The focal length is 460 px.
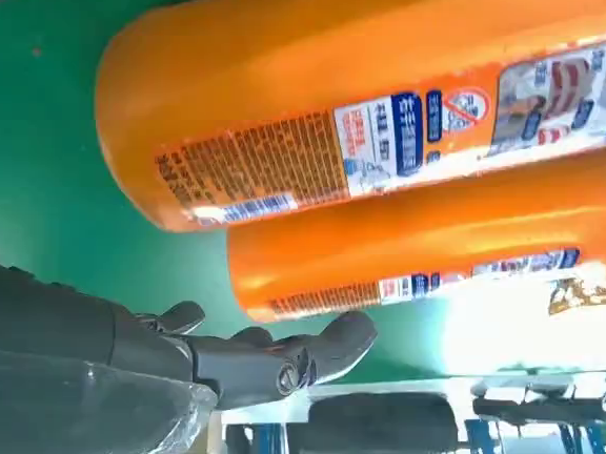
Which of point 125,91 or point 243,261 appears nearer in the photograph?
point 125,91

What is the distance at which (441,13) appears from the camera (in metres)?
0.127

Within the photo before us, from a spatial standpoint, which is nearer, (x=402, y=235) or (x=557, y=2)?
(x=557, y=2)

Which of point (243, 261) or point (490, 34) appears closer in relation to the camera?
point (490, 34)

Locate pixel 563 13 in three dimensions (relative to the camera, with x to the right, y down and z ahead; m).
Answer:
(0.068, -0.057, 0.126)

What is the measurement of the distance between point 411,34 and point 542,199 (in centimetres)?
11.3

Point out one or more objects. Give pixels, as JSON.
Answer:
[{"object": "bottle", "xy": [399, 106]}]

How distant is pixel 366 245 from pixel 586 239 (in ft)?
0.300

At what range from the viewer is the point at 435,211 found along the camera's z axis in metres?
0.211

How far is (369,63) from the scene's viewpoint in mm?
131

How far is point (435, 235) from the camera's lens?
0.691 ft

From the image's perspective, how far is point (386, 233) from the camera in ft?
0.703

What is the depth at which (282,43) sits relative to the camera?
0.131 meters

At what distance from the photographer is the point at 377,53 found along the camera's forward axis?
0.426 feet

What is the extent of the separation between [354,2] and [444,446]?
91.6 cm

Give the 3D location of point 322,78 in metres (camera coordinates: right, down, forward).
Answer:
(0.005, -0.043, 0.132)

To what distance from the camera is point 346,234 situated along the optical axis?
0.219 m
